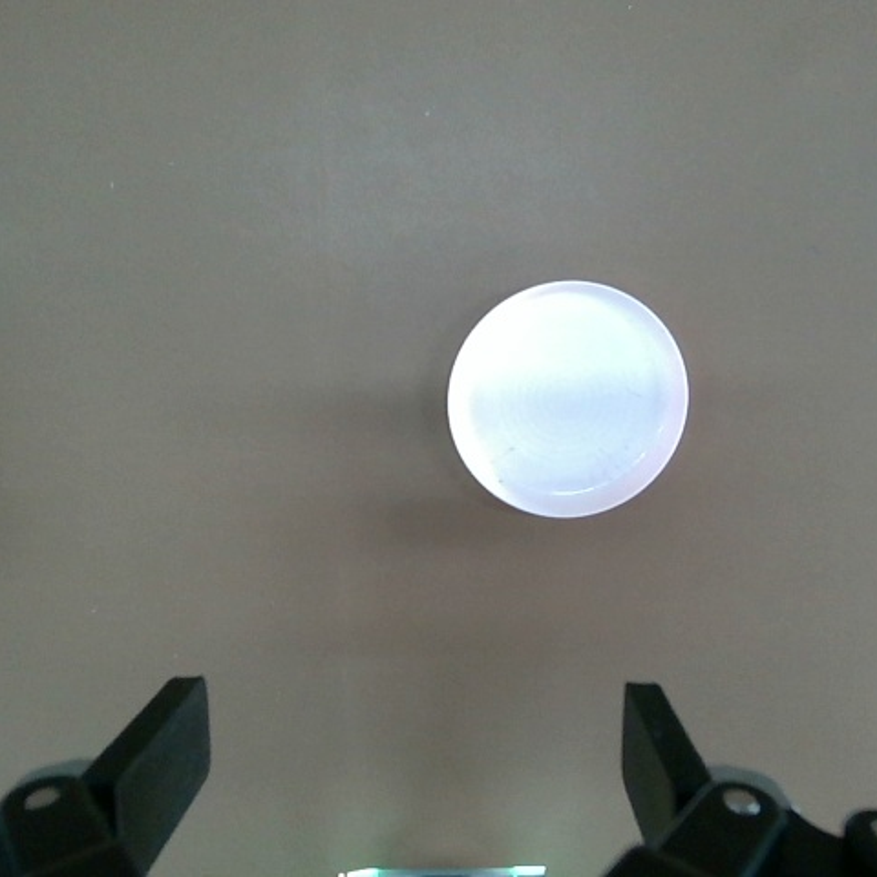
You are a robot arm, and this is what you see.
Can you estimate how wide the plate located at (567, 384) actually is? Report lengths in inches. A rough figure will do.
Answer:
7 in.
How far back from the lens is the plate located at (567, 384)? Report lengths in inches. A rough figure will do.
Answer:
22 in.
